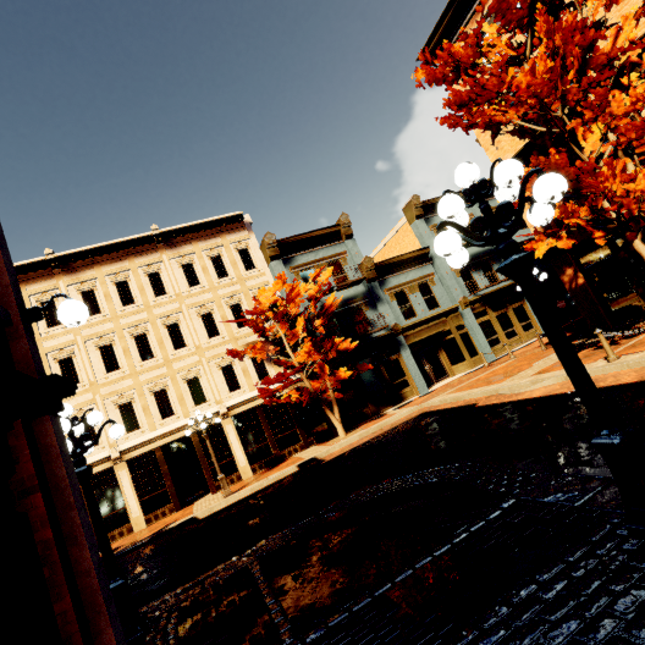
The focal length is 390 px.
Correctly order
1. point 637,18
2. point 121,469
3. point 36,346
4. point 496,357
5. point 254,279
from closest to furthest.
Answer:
point 36,346
point 637,18
point 121,469
point 254,279
point 496,357

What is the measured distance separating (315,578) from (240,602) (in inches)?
48.4

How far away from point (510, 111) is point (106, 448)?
1995 centimetres

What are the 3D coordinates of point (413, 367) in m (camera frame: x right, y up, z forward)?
(5.10, -2.52, 22.24)

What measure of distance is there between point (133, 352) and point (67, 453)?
53.7 feet

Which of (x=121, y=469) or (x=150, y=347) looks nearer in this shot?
(x=121, y=469)

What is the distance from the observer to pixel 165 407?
731 inches

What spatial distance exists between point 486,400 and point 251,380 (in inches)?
447

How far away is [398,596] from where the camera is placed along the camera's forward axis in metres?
4.06

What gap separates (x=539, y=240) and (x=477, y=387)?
22.8ft

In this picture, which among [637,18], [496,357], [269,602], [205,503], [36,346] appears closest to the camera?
[36,346]

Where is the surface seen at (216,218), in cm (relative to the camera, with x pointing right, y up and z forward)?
(-587, 578, 2147)

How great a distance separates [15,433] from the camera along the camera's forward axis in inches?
136

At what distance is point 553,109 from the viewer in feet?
31.8

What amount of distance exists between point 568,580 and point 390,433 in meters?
11.9

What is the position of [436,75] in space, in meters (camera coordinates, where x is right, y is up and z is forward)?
(3.39, 7.39, 11.85)

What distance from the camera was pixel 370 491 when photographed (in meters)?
8.39

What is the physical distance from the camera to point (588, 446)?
6117 millimetres

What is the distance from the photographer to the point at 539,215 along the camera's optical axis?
4027mm

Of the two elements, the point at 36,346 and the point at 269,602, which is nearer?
the point at 36,346

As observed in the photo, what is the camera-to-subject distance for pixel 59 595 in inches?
127

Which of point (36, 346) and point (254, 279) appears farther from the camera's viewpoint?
point (254, 279)

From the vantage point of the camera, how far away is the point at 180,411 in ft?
61.4
